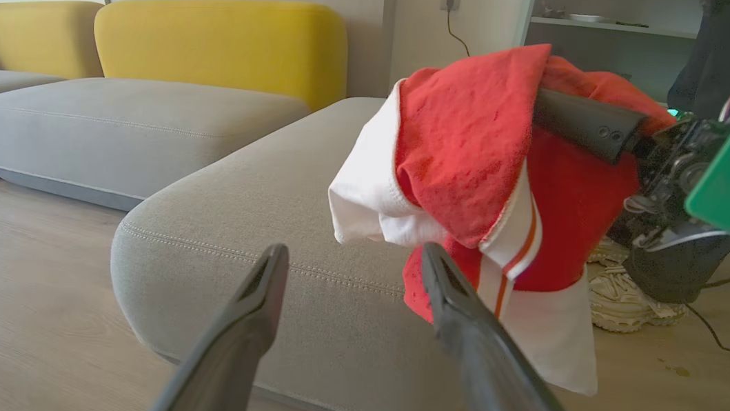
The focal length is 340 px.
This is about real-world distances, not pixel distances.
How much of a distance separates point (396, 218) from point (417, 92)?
0.237 feet

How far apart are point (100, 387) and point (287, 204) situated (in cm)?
51.2

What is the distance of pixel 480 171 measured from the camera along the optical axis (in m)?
0.145

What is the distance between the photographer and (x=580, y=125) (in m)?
0.158

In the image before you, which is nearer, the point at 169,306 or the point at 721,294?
the point at 169,306

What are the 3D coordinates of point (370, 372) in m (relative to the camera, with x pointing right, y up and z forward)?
(0.006, -0.211, 0.419)

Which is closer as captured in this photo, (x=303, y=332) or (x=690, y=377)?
(x=303, y=332)

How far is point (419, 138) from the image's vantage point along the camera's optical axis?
17.2cm

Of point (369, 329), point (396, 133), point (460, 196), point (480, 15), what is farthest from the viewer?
point (480, 15)

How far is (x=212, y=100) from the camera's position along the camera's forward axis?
1.081 m

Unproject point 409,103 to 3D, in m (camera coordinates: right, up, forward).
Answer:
(0.024, 0.056, 0.186)

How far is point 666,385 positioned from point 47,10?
8.239ft

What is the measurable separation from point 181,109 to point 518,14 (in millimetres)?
1434

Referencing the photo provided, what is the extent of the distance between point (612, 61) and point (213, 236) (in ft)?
5.579

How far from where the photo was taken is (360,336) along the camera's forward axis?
40.3 centimetres

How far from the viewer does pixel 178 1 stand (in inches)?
51.73

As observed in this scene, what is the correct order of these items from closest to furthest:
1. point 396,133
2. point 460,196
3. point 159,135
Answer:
point 460,196 < point 396,133 < point 159,135

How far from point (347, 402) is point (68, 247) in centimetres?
96.8

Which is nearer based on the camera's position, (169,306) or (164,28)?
(169,306)

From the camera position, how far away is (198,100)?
1071mm

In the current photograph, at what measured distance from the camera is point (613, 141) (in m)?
0.150

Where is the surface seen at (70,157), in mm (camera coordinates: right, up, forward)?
(-885, 144, 987)

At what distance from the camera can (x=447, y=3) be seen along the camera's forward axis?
1.568 meters
